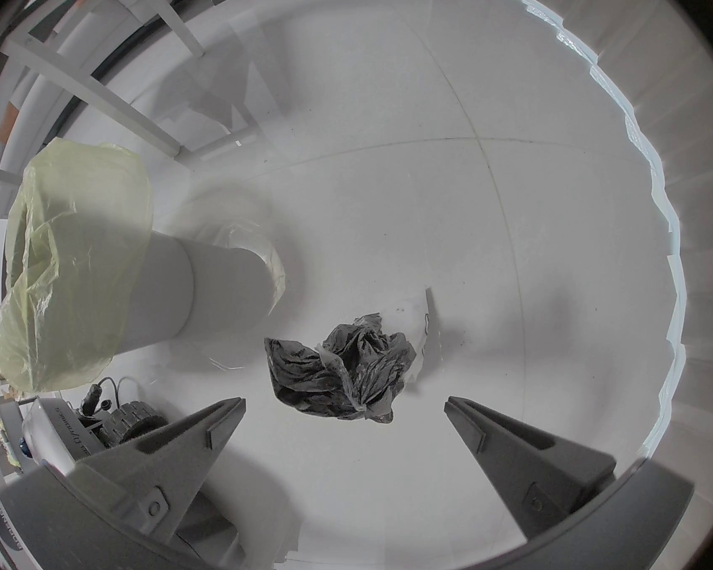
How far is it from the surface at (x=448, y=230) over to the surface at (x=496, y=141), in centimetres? 18.2 cm
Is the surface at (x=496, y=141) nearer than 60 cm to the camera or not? Yes
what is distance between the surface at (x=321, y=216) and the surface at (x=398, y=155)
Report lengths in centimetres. 13.8 cm
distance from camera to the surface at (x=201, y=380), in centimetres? 27.9 cm
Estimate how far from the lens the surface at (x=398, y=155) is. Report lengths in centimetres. 27.6 cm
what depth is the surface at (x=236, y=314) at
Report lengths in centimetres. 28.0 cm
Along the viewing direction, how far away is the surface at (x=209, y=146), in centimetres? 29.7 cm
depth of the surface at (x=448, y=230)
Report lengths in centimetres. 26.9 cm
